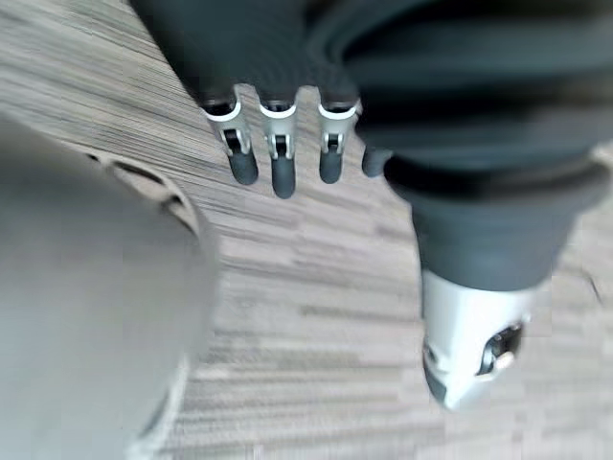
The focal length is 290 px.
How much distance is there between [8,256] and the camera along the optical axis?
0.368 ft

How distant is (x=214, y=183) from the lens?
57.6cm

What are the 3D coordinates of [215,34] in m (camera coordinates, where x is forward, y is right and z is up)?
(0.064, -0.022, 0.046)

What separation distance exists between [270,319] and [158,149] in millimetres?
405

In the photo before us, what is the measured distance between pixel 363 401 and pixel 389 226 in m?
0.471

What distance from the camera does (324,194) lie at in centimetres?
69.3

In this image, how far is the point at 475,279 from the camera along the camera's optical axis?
6.87 inches

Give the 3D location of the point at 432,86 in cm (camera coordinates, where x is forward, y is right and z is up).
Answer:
(9.2, 3.7, 4.9)

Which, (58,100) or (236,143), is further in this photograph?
(58,100)

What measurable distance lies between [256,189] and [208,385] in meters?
0.412

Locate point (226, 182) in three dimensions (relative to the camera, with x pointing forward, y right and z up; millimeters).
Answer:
(587, -181, 115)

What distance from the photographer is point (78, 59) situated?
0.472 metres

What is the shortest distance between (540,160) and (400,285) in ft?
2.450

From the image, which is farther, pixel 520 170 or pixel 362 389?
pixel 362 389

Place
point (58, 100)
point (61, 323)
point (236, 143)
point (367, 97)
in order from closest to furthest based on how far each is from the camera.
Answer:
point (367, 97), point (61, 323), point (236, 143), point (58, 100)

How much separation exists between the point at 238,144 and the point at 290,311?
543 mm

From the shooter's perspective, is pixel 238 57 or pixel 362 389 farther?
pixel 362 389

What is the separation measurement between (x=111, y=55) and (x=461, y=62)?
2.056 feet

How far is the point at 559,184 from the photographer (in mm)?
113

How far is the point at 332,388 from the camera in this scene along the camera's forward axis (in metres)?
0.723

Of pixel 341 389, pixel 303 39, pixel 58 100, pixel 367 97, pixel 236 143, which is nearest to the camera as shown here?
pixel 303 39

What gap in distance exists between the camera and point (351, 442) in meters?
0.756

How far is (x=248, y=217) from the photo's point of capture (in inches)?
23.98
